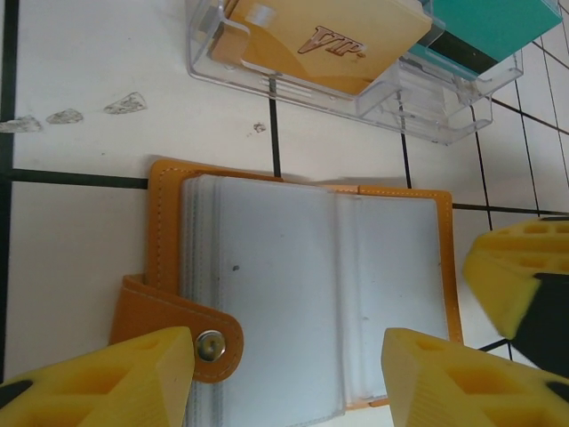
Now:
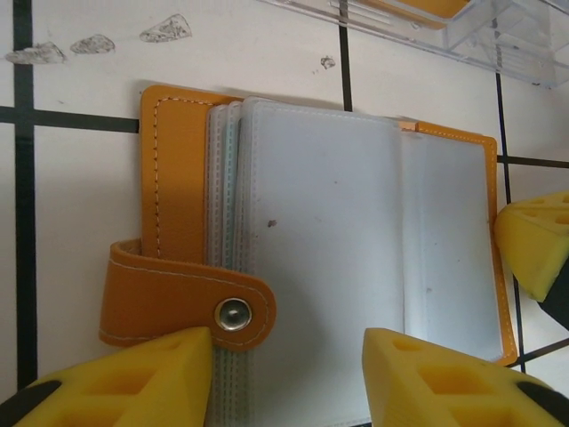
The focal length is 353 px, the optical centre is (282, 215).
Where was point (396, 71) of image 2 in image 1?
[317, 133]
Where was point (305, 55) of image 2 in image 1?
[241, 122]
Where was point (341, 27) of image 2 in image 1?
[271, 99]
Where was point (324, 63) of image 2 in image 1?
[257, 128]
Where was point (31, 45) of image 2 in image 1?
[13, 118]
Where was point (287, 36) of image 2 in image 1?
[226, 108]
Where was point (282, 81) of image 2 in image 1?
[221, 143]
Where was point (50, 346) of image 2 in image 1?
[16, 366]
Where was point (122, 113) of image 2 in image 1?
[87, 170]
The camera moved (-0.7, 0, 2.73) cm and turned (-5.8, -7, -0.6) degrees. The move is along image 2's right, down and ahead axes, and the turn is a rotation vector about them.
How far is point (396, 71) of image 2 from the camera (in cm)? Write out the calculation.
Same point in image 1: (317, 133)
Lens distortion: small
Without the rotation = (317, 133) rotated by (5.8, 7, 0.6) degrees = (364, 93)
Parallax in x = 364 - 396 = -32 px
Pixels from centre = 364 - 282 = 82 px
Depth = (focal length × move right - pixels from centre × move ahead) / parallax = (353 × (-0.7) - 82 × 2.73) / (-32) = (-247.1 - 223.86) / (-32) = -470.96 / (-32) = 14.7 cm
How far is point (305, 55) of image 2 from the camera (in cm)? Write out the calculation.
Same point in image 1: (241, 122)
Lens distortion: small
Without the rotation = (241, 122) rotated by (5.8, 7, 0.6) degrees = (285, 83)
Parallax in y = 83 - 55 = 28 px
Pixels from centre = 83 - 215 = -132 px
Depth = (focal length × move down - pixels from centre × move ahead) / parallax = (353 × 0 - (-132) × 2.73) / 28 = (0 - (-360.36)) / 28 = 360.36 / 28 = 12.9 cm
